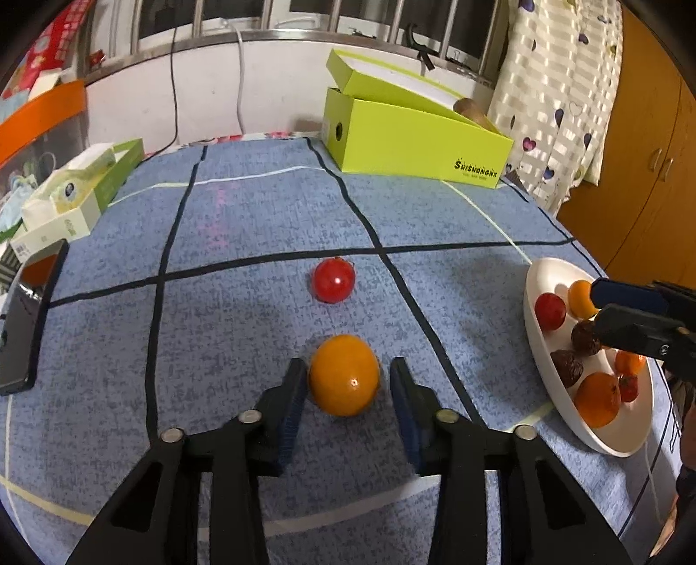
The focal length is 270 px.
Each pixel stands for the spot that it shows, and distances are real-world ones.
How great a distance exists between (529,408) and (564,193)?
0.964 meters

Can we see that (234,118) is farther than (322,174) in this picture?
Yes

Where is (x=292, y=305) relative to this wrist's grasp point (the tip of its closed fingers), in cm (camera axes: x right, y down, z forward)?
(-3.2, -2.9, 2.6)

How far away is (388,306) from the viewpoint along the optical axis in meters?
0.167

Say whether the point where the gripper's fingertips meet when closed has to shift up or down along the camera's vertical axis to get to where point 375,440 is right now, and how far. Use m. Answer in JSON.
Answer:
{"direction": "down", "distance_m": 0.032}

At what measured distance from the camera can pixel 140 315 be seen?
132 mm

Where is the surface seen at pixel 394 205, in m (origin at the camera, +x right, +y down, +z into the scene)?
(0.048, -0.091, 0.257)

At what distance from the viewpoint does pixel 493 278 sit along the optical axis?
0.204 m

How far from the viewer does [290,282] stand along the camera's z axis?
0.549ft

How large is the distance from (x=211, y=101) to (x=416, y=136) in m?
0.417

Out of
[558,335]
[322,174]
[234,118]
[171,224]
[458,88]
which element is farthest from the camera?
[458,88]

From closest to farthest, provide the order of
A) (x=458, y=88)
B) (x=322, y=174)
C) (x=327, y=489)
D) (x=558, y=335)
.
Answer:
(x=327, y=489), (x=558, y=335), (x=322, y=174), (x=458, y=88)

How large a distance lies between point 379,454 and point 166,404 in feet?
0.347

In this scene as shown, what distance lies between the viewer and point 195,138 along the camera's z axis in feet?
1.387

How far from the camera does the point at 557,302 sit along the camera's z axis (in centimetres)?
15.6

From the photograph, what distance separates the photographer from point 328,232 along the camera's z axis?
0.207 meters

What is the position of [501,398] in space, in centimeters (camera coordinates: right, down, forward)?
(9.1, 6.1, 13.1)

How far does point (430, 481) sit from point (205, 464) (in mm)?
96

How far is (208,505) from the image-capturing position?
0.077m

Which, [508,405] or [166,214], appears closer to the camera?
[508,405]

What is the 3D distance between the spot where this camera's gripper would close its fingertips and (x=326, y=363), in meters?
0.026

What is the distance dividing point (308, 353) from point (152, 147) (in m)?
0.578

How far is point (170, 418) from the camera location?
0.323 feet

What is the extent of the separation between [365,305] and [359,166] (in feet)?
0.703

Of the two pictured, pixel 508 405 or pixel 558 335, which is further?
pixel 558 335

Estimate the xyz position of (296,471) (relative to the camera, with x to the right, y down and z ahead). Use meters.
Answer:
(-0.022, 0.075, 0.096)

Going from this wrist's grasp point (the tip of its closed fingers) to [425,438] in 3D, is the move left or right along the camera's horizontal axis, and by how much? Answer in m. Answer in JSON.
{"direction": "right", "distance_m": 0.024}
